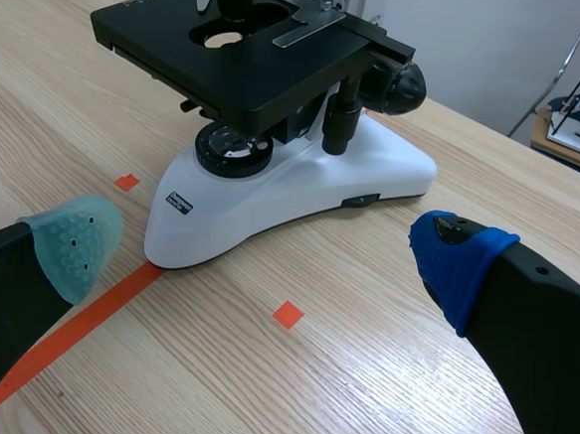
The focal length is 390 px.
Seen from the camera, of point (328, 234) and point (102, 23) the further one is point (328, 234).
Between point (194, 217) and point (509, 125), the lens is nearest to point (194, 217).
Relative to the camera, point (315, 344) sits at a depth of 31.5 cm.
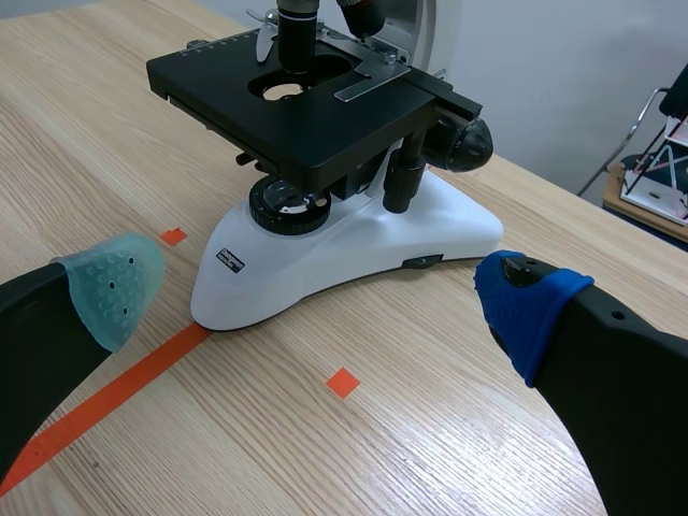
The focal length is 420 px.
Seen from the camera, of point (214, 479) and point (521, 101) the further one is point (521, 101).
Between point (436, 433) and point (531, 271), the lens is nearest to point (531, 271).
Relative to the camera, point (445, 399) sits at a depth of 33.1 cm.
